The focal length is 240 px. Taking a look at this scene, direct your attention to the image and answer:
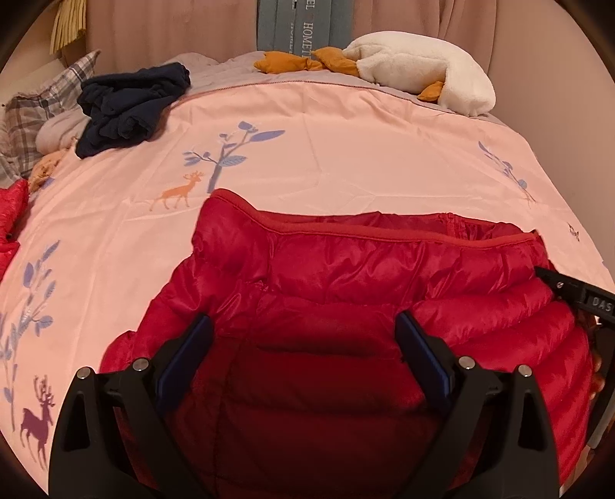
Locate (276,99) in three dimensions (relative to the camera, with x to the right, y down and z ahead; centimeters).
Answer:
(-5.8, -29.8, 40.3)

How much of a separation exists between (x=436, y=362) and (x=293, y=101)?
0.482 metres

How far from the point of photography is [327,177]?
281 millimetres

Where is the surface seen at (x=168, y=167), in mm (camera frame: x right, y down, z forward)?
(-204, -121, 295)

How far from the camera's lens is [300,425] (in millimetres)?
81

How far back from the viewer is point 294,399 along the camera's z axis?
0.090m

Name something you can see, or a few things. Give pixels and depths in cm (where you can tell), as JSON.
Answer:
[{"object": "plaid pillow", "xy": [38, 111]}, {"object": "white plush goose", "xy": [419, 73], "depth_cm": 45.2}, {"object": "navy garment", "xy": [131, 103], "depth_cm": 31.5}]

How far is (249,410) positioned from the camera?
0.086m

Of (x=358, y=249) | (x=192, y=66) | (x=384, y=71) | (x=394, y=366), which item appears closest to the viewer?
(x=394, y=366)

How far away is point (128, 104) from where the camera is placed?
313mm

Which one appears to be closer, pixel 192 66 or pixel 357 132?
pixel 357 132

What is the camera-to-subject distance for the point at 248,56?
770mm

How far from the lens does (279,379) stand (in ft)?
0.315

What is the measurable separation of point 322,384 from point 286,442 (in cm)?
3.2

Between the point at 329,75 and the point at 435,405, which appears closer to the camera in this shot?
the point at 435,405

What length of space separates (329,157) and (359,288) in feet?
0.815

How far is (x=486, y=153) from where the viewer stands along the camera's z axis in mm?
425

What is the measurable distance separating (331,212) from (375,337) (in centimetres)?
15.5
